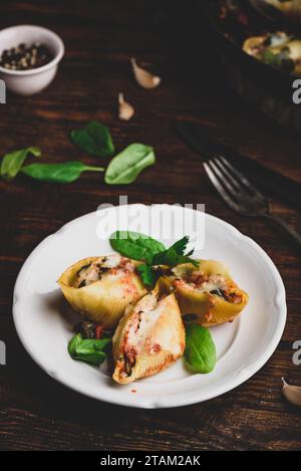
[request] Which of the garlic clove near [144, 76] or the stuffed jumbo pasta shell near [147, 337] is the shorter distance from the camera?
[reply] stuffed jumbo pasta shell
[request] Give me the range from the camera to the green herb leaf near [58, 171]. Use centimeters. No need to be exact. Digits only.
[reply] 99
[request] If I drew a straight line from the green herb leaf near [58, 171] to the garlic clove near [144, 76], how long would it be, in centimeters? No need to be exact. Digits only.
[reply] 18
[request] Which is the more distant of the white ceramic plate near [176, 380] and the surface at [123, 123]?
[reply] surface at [123, 123]
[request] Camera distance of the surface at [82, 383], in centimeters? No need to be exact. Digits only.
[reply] 78
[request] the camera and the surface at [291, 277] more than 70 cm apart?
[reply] yes
